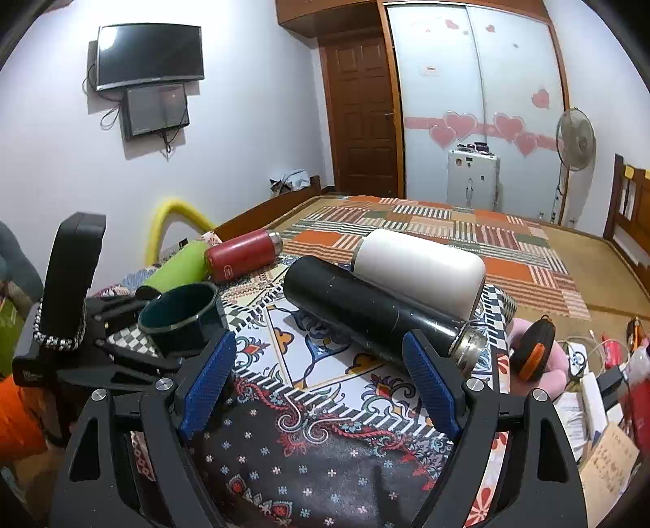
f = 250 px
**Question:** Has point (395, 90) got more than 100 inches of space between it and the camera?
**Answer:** Nope

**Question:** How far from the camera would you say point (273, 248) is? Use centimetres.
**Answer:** About 40.0 centimetres.

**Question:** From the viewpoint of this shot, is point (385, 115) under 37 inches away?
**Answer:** Nope

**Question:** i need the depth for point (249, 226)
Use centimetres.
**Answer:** Close to 102.9 centimetres.

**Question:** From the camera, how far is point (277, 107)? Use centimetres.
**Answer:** Its depth is about 191.3 centimetres.

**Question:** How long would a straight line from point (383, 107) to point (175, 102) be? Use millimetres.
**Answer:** 2066 millimetres

